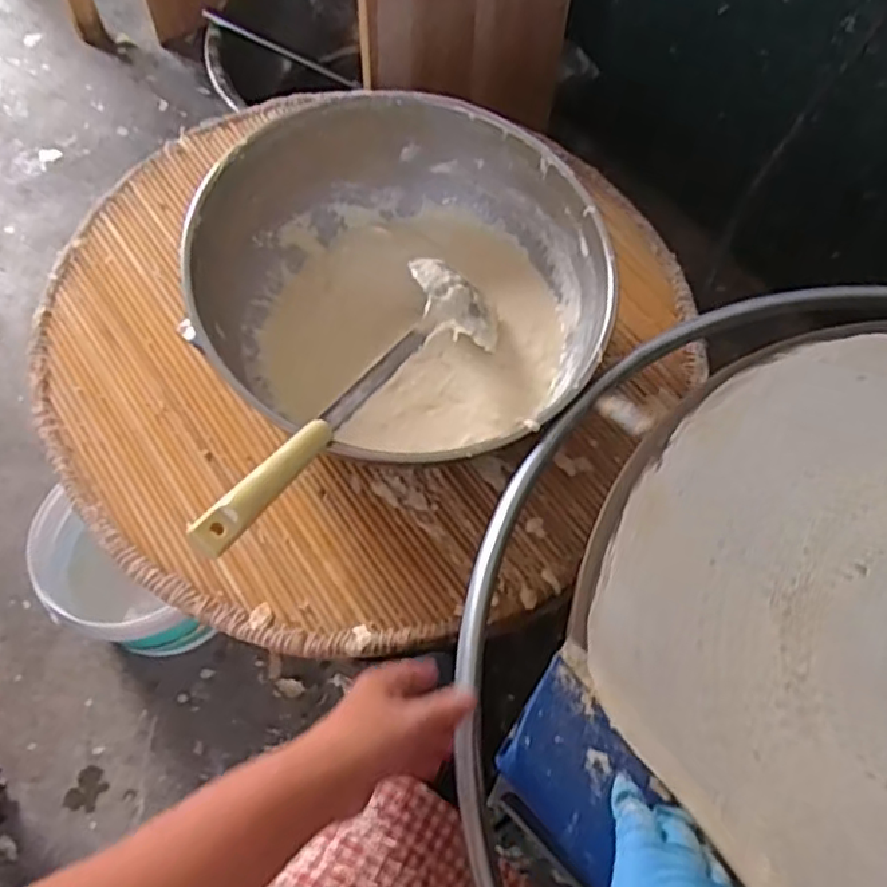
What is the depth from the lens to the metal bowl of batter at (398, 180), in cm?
70.7
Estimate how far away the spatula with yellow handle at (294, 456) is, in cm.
61.6
